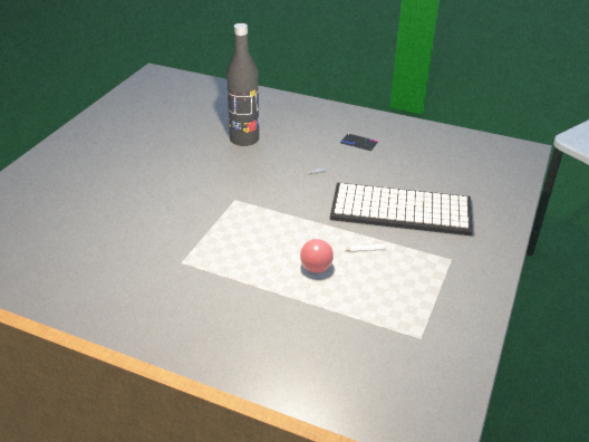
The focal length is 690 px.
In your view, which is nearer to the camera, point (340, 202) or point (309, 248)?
point (309, 248)

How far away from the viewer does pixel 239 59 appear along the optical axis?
1622mm

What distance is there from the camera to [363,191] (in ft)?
5.146

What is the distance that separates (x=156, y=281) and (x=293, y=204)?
371 mm

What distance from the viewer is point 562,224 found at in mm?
2563

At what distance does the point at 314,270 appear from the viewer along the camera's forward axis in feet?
4.423

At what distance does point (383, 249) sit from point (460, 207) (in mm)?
222

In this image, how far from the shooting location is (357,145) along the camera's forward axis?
175.4 cm

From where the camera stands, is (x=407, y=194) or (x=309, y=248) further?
(x=407, y=194)

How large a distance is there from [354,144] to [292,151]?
0.159m

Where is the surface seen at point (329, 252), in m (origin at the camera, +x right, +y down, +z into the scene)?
(0.068, 0.061, 1.343)

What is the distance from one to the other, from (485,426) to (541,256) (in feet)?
2.561

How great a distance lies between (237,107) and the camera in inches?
66.22

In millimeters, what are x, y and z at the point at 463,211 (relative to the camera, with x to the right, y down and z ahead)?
(366, -21, 1514)

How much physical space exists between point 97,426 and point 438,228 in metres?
0.810

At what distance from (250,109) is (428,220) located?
1.700ft

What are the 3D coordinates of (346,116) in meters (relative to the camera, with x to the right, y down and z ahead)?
(0.140, -0.281, 1.872)

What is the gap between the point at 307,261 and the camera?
4.395 ft

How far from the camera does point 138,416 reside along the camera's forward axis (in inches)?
36.55

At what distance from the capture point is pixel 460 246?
1.448 metres
